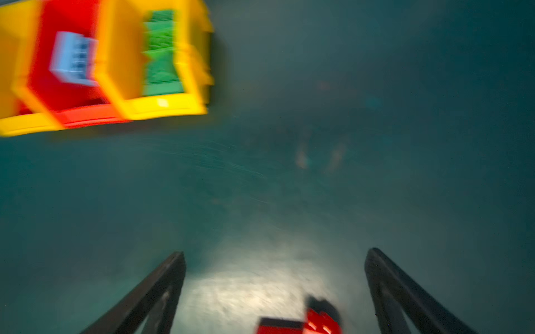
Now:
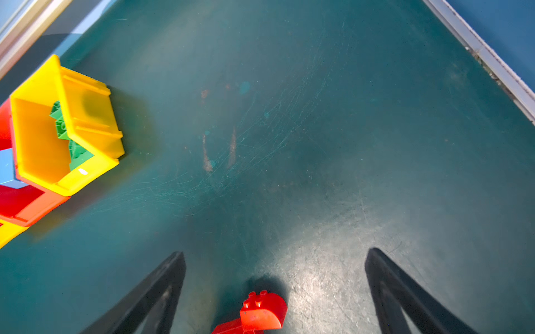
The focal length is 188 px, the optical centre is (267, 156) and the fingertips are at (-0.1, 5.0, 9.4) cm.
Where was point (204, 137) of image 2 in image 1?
[307, 132]
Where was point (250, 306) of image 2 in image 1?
[316, 327]
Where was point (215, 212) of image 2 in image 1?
[294, 212]
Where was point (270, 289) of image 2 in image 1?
[328, 313]
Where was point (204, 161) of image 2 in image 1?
[298, 155]
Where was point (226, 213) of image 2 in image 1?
[306, 218]
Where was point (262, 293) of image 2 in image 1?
[323, 316]
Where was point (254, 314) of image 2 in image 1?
out of view
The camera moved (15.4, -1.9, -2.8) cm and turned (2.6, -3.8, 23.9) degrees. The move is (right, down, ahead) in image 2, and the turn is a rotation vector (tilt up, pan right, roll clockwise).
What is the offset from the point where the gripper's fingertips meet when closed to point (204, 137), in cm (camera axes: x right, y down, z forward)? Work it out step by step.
In image 1: (307, 132)
Lens distortion: small
Corrected for the turn = (307, 132) rotated by (-2.6, 3.8, -23.9) degrees = (308, 123)
Disparity in x = 308 − 204 = 104 px
Pixels from centre = 308 − 267 = 41 px
Depth = (focal length × move right − pixels from centre × move ahead) ÷ disparity = (188 × 15.4 − 41 × (-2.8)) ÷ 104 = (2895.2 − (-114.8)) ÷ 104 = 3010 ÷ 104 = 28.9 cm
Right of the camera ≈ -9.7 cm
Down from the camera ≈ -2.6 cm
From the fingertips = (right, down, depth) − fingertips = (-9.7, -2.6, 28.9) − (-0.1, 5.0, 9.4) = (-9.6, -7.6, 19.5) cm
If I closed now, would that point be between the fingertips? no
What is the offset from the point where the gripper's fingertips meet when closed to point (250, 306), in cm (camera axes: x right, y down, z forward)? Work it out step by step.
In image 1: (316, 327)
Lens distortion: small
Corrected for the turn = (316, 327) rotated by (-2.6, 3.8, -23.9) degrees = (404, 309)
Disparity in x = 404 − 250 = 154 px
Pixels from centre = 404 − 267 = 137 px
Depth = (focal length × move right − pixels from centre × move ahead) ÷ disparity = (188 × 15.4 − 137 × (-2.8)) ÷ 154 = (2895.2 − (-383.6)) ÷ 154 = 3278.8 ÷ 154 = 21.3 cm
Right of the camera ≈ -1.9 cm
Down from the camera ≈ 16.0 cm
From the fingertips = (right, down, depth) − fingertips = (-1.9, 16.0, 21.3) − (-0.1, 5.0, 9.4) = (-1.8, 11.0, 11.9) cm
If I closed now, would that point be between the fingertips? no
